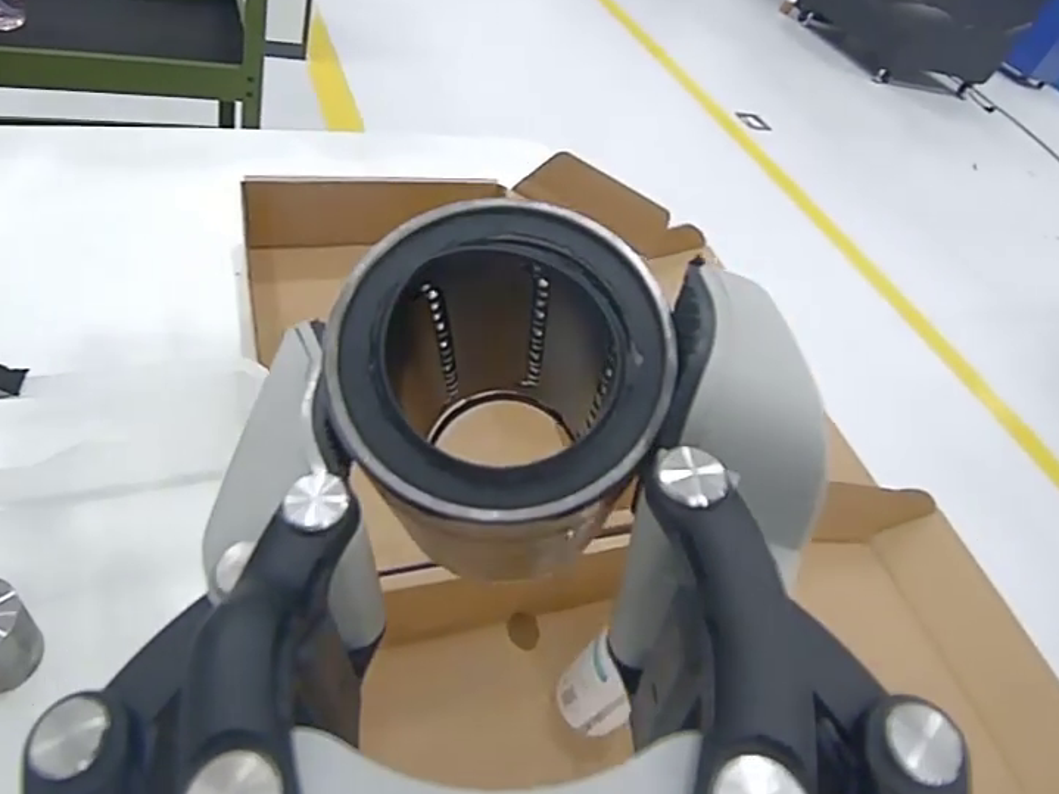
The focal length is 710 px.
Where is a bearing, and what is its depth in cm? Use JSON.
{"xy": [494, 519], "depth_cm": 9.7}
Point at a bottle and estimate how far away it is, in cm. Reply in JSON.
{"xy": [595, 697], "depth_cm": 35.4}
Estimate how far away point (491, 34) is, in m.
2.46
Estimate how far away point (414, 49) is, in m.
2.22
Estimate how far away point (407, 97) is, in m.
2.00
